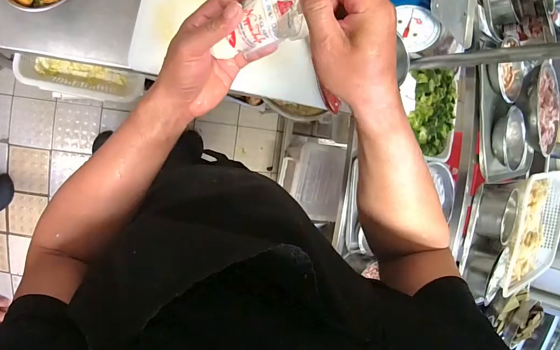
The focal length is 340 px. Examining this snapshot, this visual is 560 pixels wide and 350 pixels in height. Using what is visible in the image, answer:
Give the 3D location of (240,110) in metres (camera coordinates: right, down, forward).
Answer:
(-0.183, -0.297, 1.538)

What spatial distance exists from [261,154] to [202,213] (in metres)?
1.278

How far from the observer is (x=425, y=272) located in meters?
0.340

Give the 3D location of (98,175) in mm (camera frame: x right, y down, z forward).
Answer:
(-195, 6, 327)

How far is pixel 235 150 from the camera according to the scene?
5.085ft

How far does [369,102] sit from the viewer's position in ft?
0.888

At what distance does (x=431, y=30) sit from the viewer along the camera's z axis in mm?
681

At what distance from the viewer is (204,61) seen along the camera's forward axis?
0.309 metres

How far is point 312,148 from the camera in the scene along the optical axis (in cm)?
134.4

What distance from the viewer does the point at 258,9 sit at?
274 mm

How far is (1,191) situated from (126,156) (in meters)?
1.203

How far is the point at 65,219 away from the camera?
31.1cm

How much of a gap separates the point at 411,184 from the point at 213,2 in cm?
28.1

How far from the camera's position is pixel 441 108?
3.574ft

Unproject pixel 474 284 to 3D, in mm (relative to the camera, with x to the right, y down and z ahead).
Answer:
(486, 287, 705)
